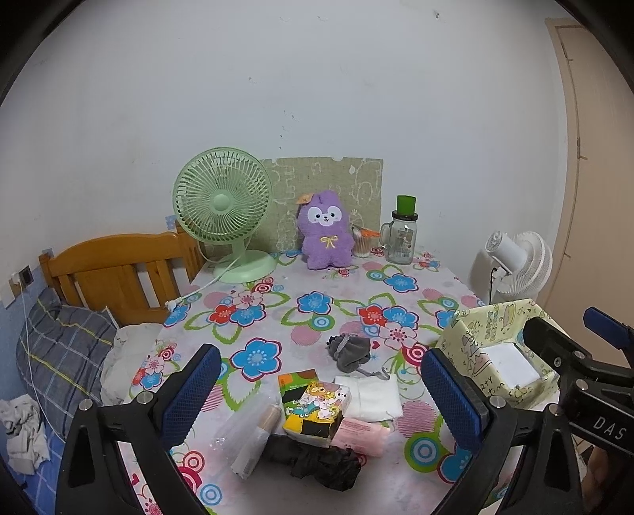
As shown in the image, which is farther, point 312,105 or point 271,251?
point 271,251

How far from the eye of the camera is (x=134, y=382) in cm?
28.6

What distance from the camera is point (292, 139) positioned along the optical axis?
605mm

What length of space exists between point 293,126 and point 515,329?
71.6 centimetres

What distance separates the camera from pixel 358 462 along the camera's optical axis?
19.5cm

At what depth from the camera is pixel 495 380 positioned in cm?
19.5

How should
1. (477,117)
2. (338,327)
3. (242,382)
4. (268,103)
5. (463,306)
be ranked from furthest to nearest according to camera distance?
(477,117) → (268,103) → (463,306) → (338,327) → (242,382)

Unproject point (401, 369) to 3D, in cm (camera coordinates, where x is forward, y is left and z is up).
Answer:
(34.0, -12.5, -14.0)

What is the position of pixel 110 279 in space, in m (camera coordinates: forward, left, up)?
(0.667, 0.786, -0.010)

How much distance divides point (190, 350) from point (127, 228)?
1.939 feet

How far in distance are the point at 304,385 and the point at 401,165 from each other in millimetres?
667

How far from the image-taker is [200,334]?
0.409 metres

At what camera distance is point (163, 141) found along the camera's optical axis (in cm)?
53.8

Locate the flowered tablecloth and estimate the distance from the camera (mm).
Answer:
[329,305], 490 mm

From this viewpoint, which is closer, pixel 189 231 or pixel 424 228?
pixel 189 231

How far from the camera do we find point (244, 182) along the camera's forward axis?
448mm

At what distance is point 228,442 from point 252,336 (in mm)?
206

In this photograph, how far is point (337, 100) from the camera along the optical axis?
56.0cm
